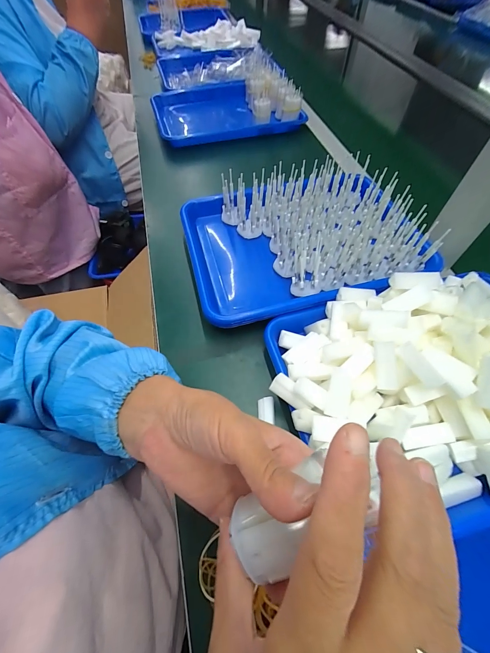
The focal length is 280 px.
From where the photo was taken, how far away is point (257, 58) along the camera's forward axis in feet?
2.51

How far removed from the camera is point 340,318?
0.32 meters

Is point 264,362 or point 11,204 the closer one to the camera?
point 264,362

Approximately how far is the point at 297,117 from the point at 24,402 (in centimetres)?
73.7

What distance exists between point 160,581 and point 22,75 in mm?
993

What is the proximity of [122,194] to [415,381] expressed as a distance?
1006 mm

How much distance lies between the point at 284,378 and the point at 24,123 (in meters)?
0.69

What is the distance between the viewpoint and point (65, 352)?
251 millimetres

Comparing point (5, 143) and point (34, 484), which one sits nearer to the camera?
point (34, 484)

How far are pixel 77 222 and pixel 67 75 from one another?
1.139ft

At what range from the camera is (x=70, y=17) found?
0.82 metres

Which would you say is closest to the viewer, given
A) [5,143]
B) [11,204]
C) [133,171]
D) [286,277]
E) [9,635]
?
[9,635]

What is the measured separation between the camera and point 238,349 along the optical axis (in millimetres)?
361

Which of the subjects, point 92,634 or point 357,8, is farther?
point 357,8

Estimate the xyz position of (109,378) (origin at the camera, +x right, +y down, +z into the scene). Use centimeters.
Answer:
(-10.2, 3.9, 21.2)

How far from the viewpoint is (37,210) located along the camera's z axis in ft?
2.01

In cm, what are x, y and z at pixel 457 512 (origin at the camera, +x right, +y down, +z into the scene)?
(19.1, 16.7, 25.3)

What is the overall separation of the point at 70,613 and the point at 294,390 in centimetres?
22.5

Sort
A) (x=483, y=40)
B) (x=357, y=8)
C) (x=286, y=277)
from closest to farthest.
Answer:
(x=286, y=277)
(x=483, y=40)
(x=357, y=8)

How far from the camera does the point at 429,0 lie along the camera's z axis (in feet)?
4.48

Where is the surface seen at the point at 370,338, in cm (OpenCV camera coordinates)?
(12.7, 1.2, 28.6)

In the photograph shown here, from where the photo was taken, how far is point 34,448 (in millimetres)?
223

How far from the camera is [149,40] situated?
3.279 ft
